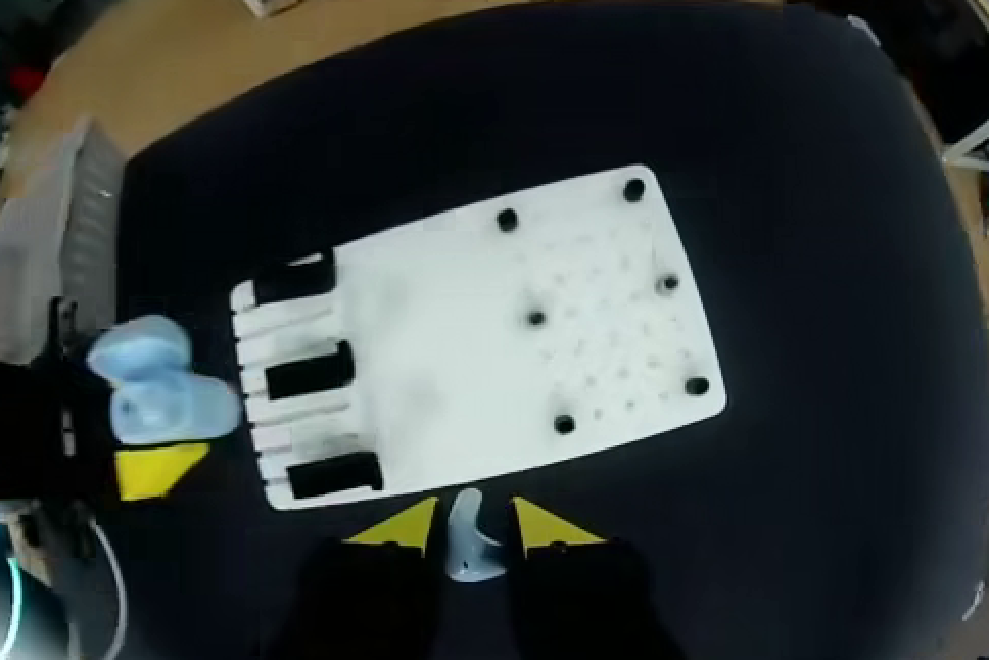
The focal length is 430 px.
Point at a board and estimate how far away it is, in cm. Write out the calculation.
Location: (483, 342)
Edge pixels: (439, 212), (504, 474)
Apparent size = √((504 - 439)² + (474 - 212)²) = 270 px
Actual size ≈ 16.3 cm
Depth = focal length · actual size / apparent size = 430 · 16.3 / 270 = 26.0 cm
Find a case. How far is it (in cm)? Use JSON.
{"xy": [156, 393], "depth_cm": 11.2}
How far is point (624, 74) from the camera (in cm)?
26.3
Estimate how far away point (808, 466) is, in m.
0.225
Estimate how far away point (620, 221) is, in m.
0.248
